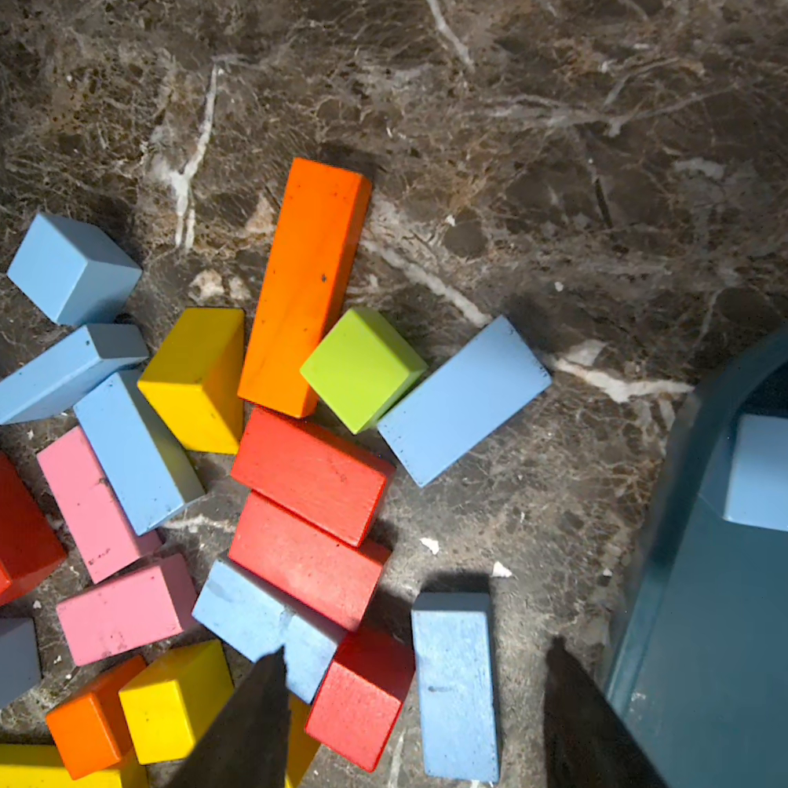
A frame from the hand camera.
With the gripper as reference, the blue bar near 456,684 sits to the right.
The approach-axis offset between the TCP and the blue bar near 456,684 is 6 cm.
